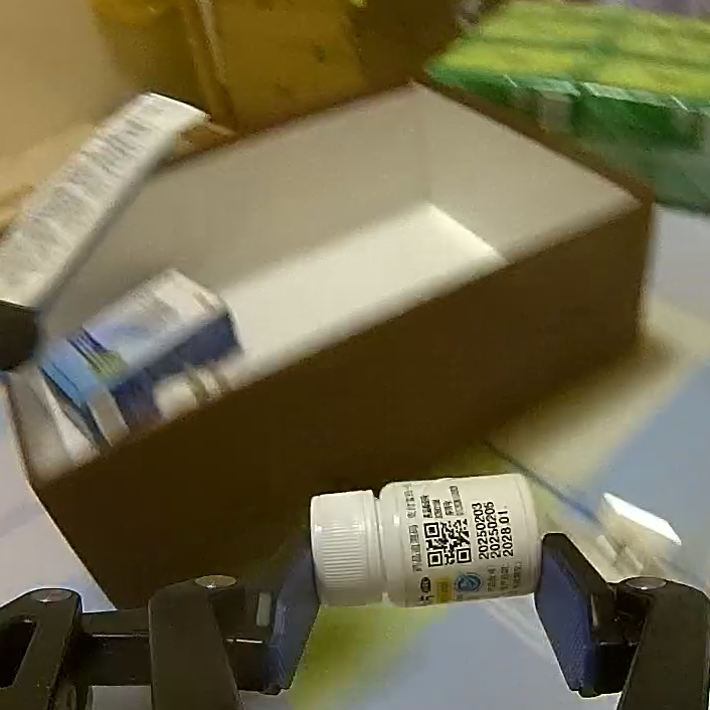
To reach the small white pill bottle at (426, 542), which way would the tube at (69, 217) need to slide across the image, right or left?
right
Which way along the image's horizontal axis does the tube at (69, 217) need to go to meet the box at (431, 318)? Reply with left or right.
right
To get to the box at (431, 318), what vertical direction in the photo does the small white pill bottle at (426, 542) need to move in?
up
